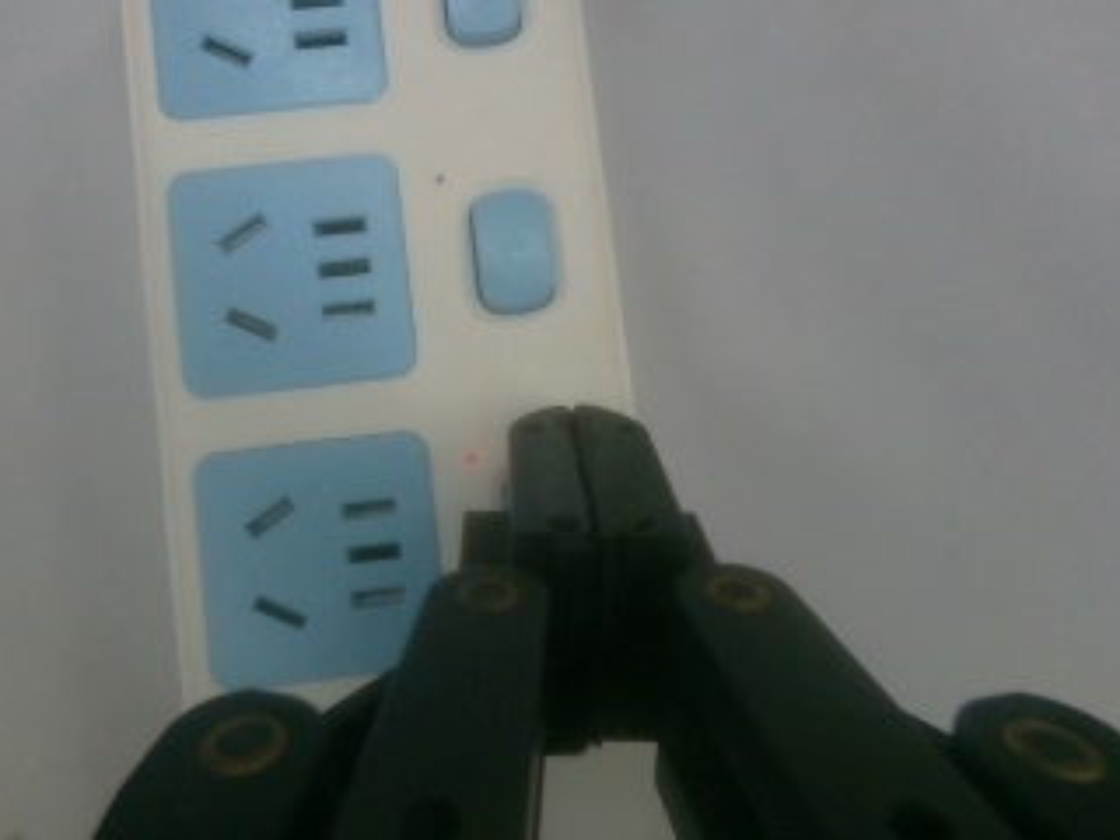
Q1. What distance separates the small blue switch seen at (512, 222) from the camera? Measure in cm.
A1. It's 11.4 centimetres away.

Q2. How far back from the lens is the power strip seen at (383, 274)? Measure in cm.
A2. Maybe 11.3 centimetres.

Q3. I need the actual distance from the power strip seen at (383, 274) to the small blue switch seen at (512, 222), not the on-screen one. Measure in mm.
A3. I get 21 millimetres.

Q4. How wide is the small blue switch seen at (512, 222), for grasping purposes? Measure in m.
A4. 0.011 metres

